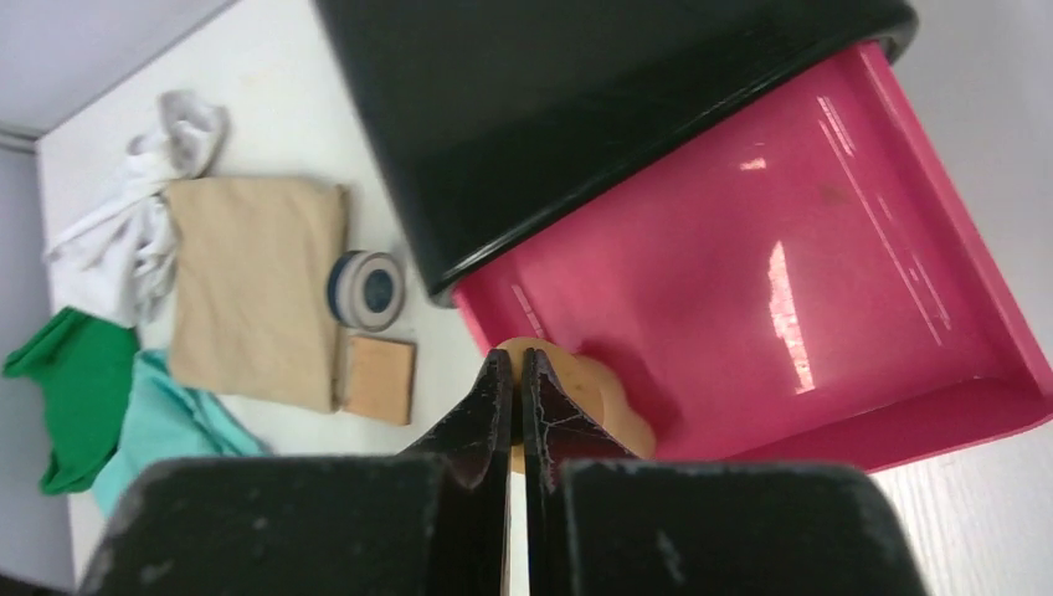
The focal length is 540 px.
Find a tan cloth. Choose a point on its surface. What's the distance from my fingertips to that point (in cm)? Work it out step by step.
Where the fingertips would meet: pixel (518, 360), depth ≈ 15.0 cm
Tan cloth: pixel (261, 226), depth ≈ 49.1 cm
Forward = object depth - fingertip depth = 49.1 - 15.0 = 34.1 cm
Right of the fingertips ≈ -23.9 cm
Down from the fingertips ≈ -8.4 cm
Straight-line distance = √(forward² + right² + down²) = √(34.1² + (-23.9)² + (-8.4)²) = 42.5 cm
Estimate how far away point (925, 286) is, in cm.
19.0
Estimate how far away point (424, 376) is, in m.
0.44
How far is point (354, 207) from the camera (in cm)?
47.4
